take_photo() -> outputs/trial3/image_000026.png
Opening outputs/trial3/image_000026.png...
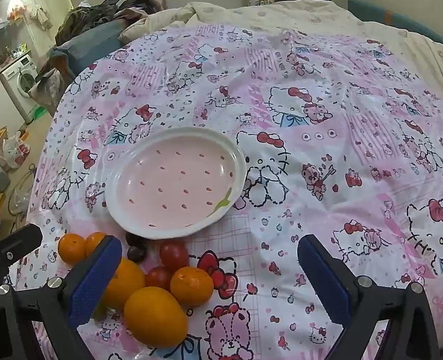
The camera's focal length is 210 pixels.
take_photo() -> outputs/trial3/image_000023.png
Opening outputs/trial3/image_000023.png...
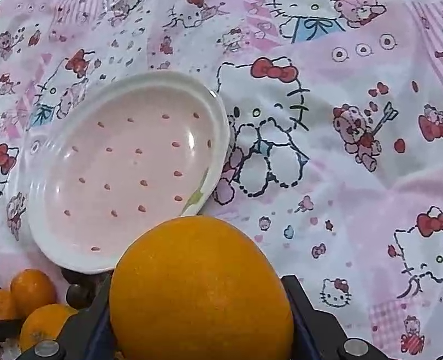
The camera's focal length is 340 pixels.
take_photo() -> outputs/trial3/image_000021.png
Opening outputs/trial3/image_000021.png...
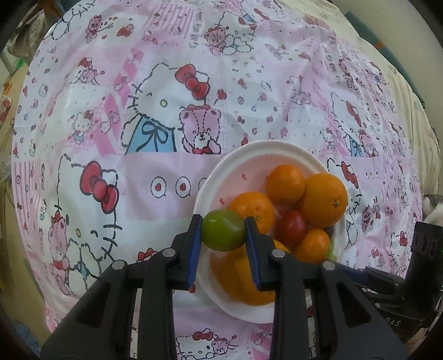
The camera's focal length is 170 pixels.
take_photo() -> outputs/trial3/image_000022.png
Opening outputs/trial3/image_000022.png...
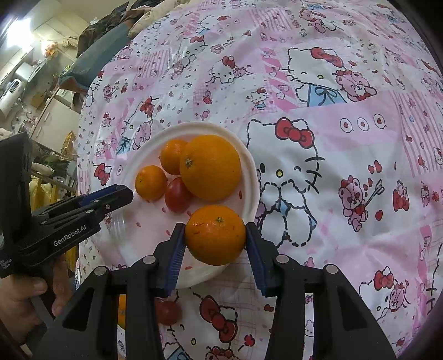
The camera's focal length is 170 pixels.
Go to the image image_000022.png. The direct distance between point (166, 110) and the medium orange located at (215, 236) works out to 9.0 inches.
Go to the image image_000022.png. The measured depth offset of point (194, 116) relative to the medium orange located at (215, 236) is 5.1 inches.
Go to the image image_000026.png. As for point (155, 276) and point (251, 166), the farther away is point (251, 166).
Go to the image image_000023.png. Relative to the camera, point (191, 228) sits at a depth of 3.8 inches.
